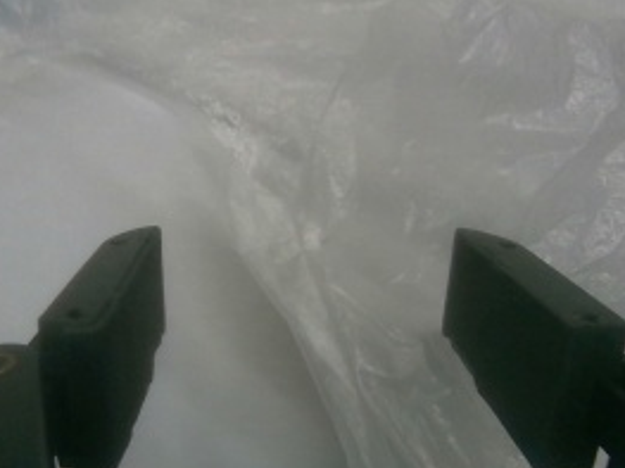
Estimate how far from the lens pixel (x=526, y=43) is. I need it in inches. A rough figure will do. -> 6
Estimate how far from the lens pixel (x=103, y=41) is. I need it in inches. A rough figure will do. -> 6
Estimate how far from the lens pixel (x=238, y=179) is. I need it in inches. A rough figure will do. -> 6
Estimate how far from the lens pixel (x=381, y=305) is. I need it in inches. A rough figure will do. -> 5
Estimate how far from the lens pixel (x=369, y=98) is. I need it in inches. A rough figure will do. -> 6
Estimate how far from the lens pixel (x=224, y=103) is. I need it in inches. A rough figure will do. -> 6
